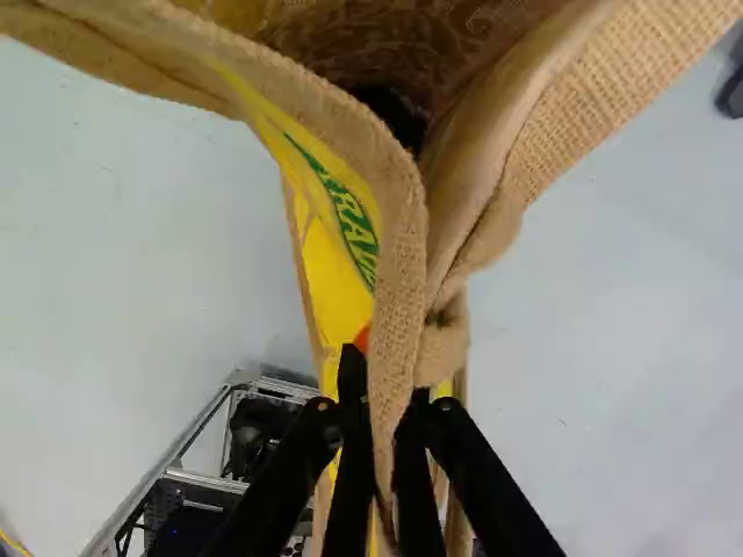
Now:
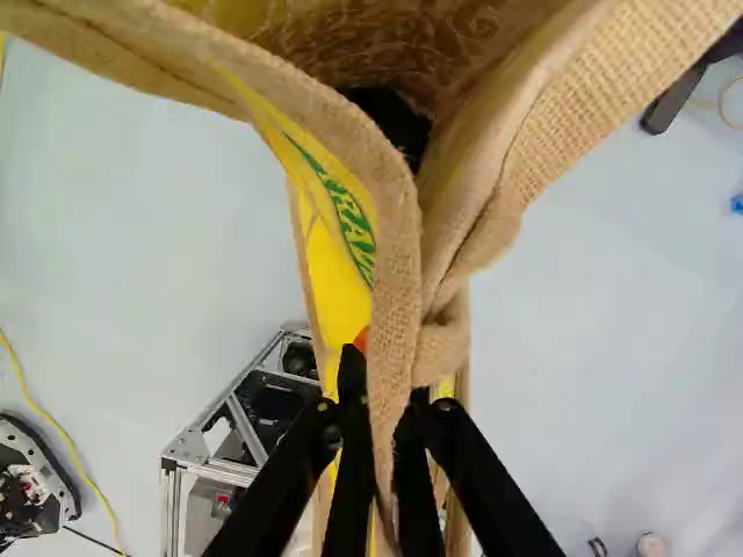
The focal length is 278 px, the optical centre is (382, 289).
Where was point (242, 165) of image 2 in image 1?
[165, 149]
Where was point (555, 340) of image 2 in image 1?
[593, 383]
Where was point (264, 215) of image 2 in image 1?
[201, 220]
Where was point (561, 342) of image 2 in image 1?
[600, 385]
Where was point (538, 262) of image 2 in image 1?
[578, 286]
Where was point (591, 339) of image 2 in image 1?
[637, 380]
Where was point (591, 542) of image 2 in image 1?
out of view
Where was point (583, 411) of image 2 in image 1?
[619, 463]
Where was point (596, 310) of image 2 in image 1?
[646, 345]
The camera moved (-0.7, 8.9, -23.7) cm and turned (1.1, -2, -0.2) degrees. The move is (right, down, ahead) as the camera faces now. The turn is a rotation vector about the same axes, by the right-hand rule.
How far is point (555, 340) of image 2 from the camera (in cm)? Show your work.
In image 1: (593, 383)
Lens distortion: small
Corrected for the turn = (593, 383) rotated by (-1.1, 2, 0.2) degrees = (610, 392)
Parallax in x = 610 - 555 = 55 px
Pixels from centre = 610 - 382 = 228 px
Depth = (focal length × move right - pixels from centre × move ahead) / parallax = (278 × (-0.7) - 228 × (-23.7)) / 55 = (-194.6 - (-5403.6)) / 55 = 5209 / 55 = 94.7 cm
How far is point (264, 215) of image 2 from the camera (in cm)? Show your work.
In image 1: (201, 220)
Lens distortion: small
Corrected for the turn = (201, 220) rotated by (-1.1, 2, 0.2) degrees = (216, 226)
Parallax in x = 216 - 264 = -48 px
Pixels from centre = 216 - 382 = -166 px
Depth = (focal length × move right - pixels from centre × move ahead) / parallax = (278 × (-0.7) - (-166) × (-23.7)) / (-48) = (-194.6 - 3934.2) / (-48) = -4128.8 / (-48) = 86.0 cm
